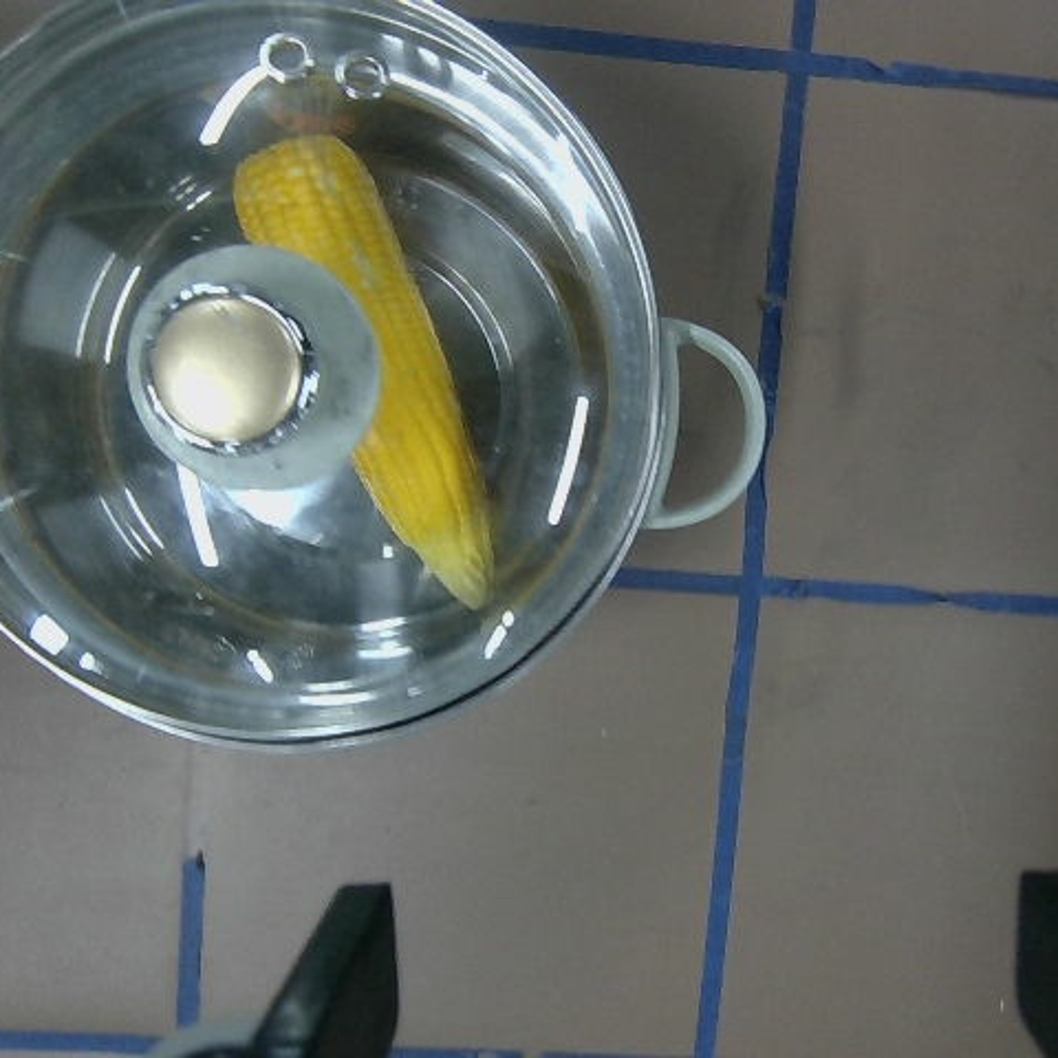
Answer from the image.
the beige-topped knob seen at (225,358) - width:
4 centimetres
the beige-topped knob seen at (225,358) depth:
27 centimetres
